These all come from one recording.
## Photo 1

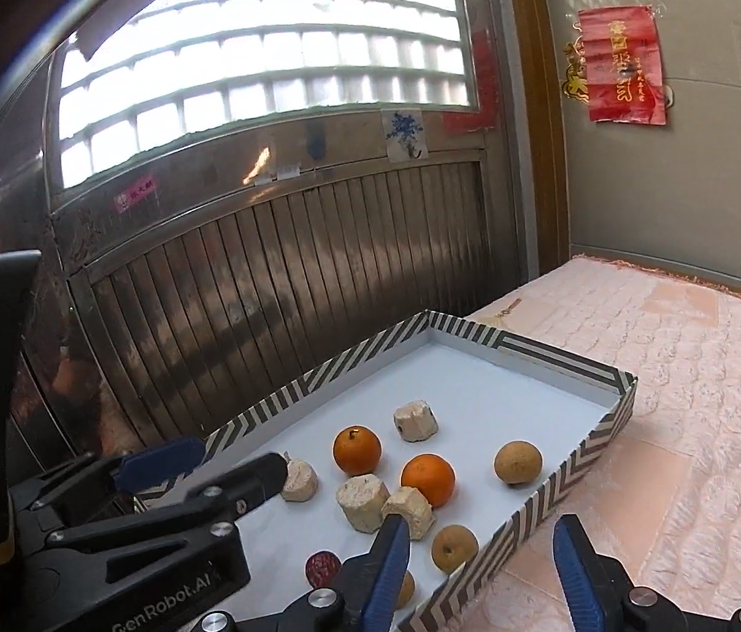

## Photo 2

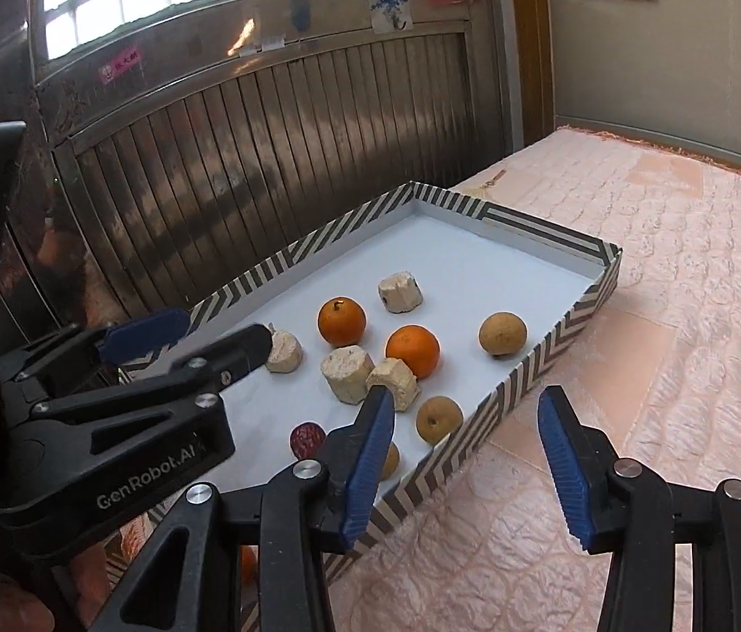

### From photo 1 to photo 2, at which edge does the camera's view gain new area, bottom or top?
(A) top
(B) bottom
(B) bottom

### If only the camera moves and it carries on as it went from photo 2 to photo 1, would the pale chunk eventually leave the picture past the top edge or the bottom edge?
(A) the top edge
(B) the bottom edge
(B) the bottom edge

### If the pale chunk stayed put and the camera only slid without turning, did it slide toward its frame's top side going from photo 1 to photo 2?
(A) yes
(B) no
(B) no

